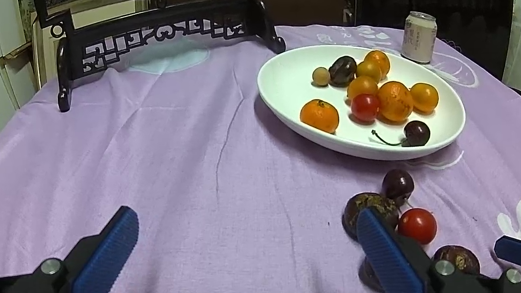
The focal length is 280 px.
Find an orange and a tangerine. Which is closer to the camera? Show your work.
Orange: at (316, 113), depth ~ 26.1 cm
Tangerine: at (424, 94), depth ~ 29.1 cm
Comparison: 26.1 < 29.1
Answer: orange
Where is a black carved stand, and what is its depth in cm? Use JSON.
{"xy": [89, 49], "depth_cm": 41.2}
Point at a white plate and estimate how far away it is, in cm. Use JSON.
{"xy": [286, 86], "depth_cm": 35.3}
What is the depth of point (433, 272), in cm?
6.3
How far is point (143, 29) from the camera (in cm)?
43.8
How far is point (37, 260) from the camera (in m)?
0.16
